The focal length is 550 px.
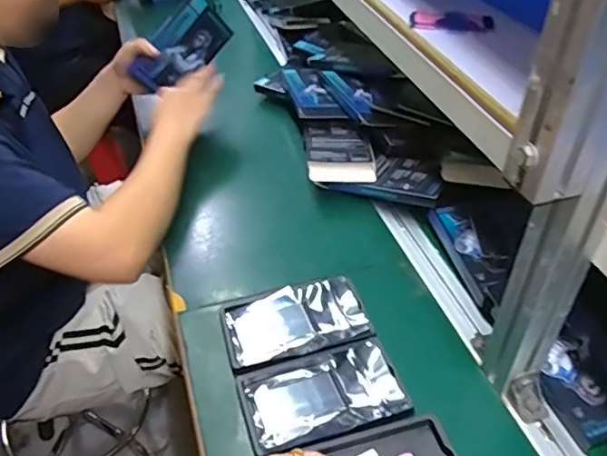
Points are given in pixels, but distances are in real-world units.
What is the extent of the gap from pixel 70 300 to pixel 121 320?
8.3 cm

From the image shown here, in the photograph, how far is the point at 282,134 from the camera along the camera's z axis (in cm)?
97.6

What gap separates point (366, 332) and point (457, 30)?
372 millimetres

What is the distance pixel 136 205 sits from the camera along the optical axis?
2.154 ft

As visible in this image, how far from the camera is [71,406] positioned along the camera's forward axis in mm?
861

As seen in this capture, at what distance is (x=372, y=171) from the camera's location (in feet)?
2.534

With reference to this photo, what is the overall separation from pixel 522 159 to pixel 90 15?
1.242 meters

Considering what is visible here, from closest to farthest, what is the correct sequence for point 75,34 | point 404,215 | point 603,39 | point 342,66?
point 603,39 < point 404,215 < point 342,66 < point 75,34

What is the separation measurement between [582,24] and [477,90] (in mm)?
266

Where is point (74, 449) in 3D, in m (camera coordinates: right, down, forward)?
(-0.484, 0.469, 1.142)

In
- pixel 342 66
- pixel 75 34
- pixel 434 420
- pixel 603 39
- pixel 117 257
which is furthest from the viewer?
pixel 75 34

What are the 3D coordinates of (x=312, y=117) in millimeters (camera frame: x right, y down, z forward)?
(14, -168, 852)

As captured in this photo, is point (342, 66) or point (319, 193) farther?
point (342, 66)

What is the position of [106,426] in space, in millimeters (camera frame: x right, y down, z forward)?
(-429, 433, 1177)

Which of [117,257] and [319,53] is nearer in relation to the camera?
[117,257]

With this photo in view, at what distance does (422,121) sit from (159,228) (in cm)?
40.5

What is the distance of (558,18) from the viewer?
1.061ft

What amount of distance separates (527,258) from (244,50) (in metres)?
0.958

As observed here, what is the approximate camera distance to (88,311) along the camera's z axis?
0.846 m

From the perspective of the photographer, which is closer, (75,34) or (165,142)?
(165,142)

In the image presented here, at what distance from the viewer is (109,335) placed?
81.2 centimetres

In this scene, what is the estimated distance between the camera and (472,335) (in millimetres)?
602

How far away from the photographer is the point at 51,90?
1403 mm
